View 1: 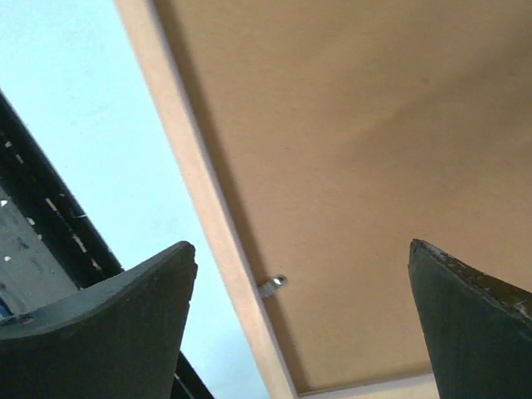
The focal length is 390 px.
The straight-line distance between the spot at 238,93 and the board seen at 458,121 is 12 cm.
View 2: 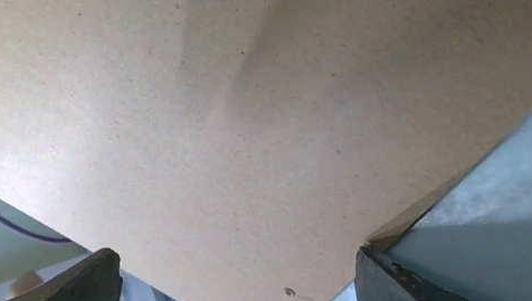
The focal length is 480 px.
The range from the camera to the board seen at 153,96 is 14 cm.
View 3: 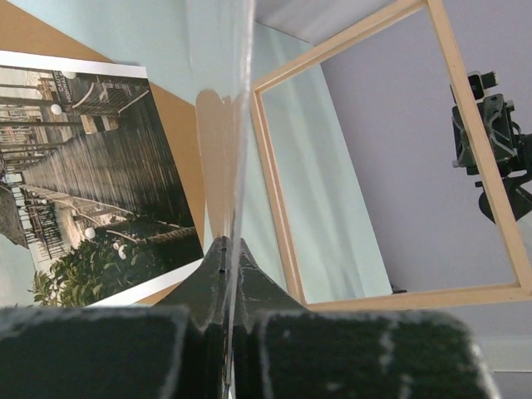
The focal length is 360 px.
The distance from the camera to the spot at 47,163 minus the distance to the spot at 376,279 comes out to -57 cm.
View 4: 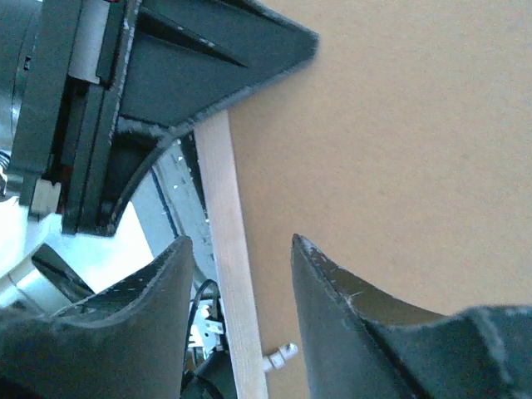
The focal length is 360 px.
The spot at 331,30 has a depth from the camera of 17 cm.
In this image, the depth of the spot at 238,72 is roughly 14 cm.
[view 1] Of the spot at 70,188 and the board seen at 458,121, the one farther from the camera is the spot at 70,188.
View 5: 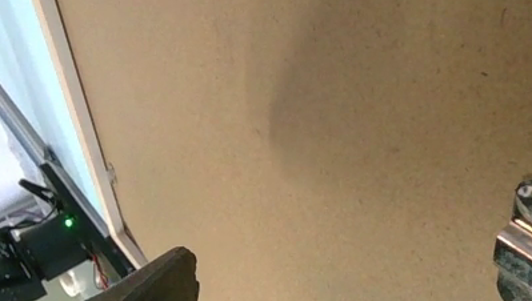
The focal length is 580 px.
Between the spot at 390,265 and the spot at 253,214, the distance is 8 cm.
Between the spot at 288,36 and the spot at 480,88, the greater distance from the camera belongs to the spot at 288,36.
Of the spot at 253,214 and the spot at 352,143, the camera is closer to the spot at 352,143.
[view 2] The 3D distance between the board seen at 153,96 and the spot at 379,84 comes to 7 cm.
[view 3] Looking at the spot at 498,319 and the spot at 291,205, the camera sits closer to the spot at 291,205.
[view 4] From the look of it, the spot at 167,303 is 9 cm from the camera.
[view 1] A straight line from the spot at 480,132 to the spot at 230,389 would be 23 cm long.
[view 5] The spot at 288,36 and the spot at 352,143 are 3 cm apart.
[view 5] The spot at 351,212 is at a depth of 16 cm.
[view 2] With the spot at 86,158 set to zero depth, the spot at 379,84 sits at -8 cm.
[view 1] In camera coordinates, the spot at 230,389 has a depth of 27 cm.
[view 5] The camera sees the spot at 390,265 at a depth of 15 cm.
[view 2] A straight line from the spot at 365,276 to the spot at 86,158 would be 12 cm long.
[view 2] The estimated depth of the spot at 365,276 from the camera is 14 cm.
